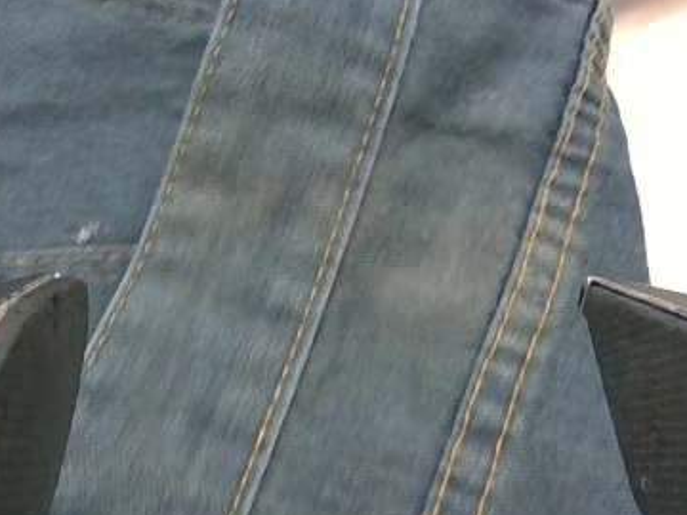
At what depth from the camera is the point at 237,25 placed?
19.6cm

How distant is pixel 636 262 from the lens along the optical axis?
0.202 meters

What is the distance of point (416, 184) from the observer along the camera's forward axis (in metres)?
0.204

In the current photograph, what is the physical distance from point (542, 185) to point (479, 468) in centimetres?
7.9

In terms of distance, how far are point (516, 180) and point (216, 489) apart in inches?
4.44

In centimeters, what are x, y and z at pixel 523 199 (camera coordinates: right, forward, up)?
(4.7, 20.7, 1.5)

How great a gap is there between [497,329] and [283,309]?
0.174 feet

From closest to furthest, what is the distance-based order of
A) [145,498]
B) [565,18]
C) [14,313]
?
[14,313]
[145,498]
[565,18]

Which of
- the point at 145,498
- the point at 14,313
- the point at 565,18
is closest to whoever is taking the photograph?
the point at 14,313

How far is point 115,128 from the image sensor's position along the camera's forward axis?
0.660 ft

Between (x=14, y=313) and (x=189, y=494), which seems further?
(x=189, y=494)

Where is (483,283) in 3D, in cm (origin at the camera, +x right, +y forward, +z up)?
(3.5, 19.5, -0.7)

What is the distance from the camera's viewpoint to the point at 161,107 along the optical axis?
0.204 metres

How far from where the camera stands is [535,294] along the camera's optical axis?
194mm

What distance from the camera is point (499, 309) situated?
0.629 feet

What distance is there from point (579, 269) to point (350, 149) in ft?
0.218

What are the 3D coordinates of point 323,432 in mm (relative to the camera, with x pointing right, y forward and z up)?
(-5, 171, -40)

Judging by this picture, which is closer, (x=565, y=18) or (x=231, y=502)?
(x=231, y=502)

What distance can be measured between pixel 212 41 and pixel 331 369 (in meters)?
0.091

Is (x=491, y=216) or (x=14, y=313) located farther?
(x=491, y=216)

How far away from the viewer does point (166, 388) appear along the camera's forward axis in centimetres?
17.4

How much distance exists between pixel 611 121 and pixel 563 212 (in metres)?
0.031

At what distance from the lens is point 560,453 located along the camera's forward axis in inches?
6.73
